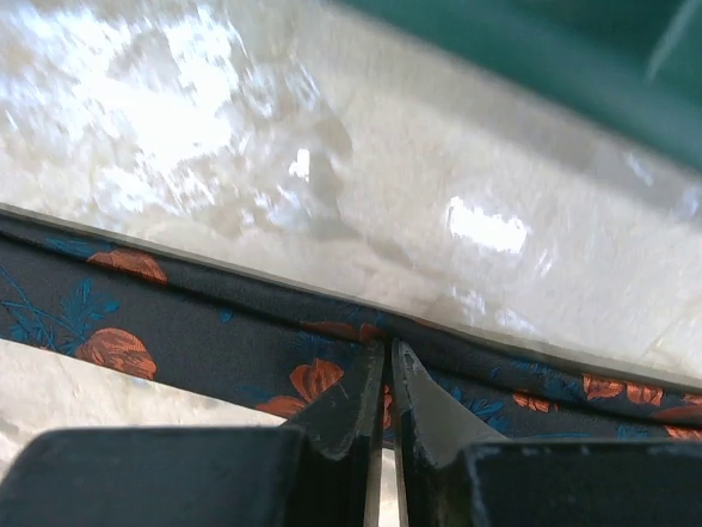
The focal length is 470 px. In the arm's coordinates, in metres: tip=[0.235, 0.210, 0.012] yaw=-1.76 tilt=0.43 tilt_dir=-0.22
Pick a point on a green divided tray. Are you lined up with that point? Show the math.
Green divided tray: at (666, 72)
Where the gripper would land: (387, 350)
Error right in the picture ~ 0.067 m
Error up in the picture ~ 0.081 m
Picture right, in the arm's axes = (cos(yaw), sin(yaw)) = (cos(-1.76), sin(-1.76)) = (-0.188, -0.982)
Picture up, in the arm's axes = (-sin(yaw), cos(yaw)) = (0.982, -0.188)
Move = error right * picture right + error up * picture up = 0.067 * (-0.188, -0.982) + 0.081 * (0.982, -0.188) = (0.067, -0.081) m
New position = tip + move = (0.235, 0.210) + (0.067, -0.081) = (0.302, 0.129) m
Length of the move = sqrt(0.067**2 + (-0.081)**2) = 0.105 m
Lined up (within 0.02 m)? 0.105 >= 0.02, so no
